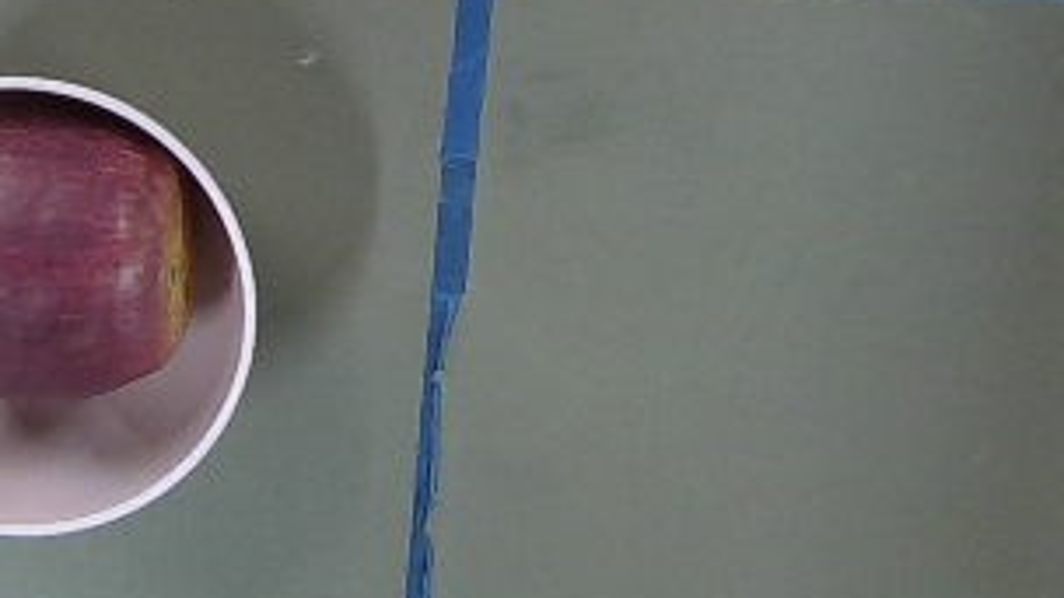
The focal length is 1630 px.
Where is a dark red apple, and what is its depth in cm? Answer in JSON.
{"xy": [43, 211], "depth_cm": 39.7}
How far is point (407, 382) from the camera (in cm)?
47.0
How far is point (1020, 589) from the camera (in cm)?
48.0
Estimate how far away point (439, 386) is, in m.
0.470
